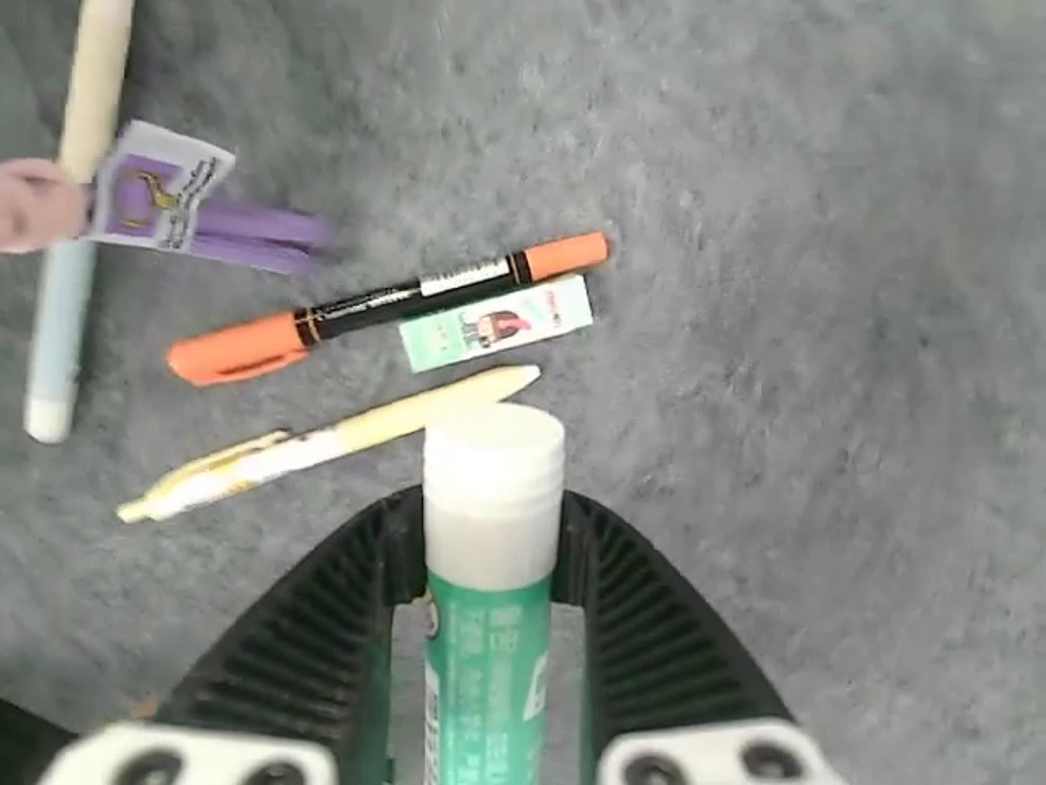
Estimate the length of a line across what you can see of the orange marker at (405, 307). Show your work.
True span ≈ 14.0 cm
Edge pixels: (172, 370), (608, 254)
Apparent span = √((608 − 172)² + (370 − 254)²) = 451 px
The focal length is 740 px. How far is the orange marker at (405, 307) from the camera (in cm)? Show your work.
Distance from the camera = focal length × true span ÷ apparent span = 740 × 14.0 ÷ 451 = 23.0 cm
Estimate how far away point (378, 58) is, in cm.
22.1
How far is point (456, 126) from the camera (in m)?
0.228
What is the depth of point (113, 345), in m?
0.234
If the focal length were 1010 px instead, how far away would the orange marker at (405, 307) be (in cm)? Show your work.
Distance from the camera = focal length × true span ÷ apparent span = 1010 × 14.0 ÷ 451 = 31.4 cm
